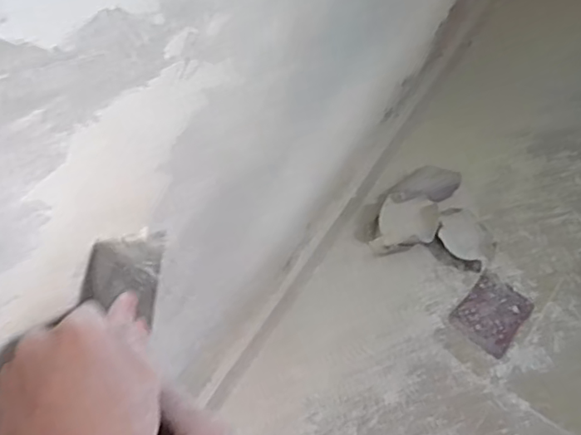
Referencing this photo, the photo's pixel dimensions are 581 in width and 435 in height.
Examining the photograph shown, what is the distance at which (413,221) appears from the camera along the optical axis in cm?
82.7

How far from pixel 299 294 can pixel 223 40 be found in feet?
1.61

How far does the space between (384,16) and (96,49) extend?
445mm

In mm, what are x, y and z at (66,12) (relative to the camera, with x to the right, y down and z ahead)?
(-95, -88, 253)

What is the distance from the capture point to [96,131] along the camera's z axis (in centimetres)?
30.6

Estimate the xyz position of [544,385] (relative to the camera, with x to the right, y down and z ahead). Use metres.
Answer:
(0.328, 0.217, 0.743)

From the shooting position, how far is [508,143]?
2.919 feet

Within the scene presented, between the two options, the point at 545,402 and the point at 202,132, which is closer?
the point at 202,132

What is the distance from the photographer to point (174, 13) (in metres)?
0.31

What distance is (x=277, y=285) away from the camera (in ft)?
2.36

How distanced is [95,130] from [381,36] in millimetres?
438

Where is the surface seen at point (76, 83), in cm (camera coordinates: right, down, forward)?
(-10.0, -6.3, 27.9)

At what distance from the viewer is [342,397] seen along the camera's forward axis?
29.59 inches

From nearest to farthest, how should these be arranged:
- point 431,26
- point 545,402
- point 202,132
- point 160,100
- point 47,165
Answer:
point 47,165, point 160,100, point 202,132, point 545,402, point 431,26

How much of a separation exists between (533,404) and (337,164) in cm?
39.4

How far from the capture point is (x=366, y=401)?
74.9 cm

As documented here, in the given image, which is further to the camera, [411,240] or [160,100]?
[411,240]

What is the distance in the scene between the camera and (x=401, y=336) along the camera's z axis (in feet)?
2.56

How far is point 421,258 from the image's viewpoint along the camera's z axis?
0.83m

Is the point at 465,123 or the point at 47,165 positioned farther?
the point at 465,123

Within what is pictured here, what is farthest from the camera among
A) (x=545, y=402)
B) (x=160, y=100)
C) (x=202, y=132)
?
(x=545, y=402)

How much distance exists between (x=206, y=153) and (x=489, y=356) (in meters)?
0.52

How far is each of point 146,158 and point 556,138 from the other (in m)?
0.74
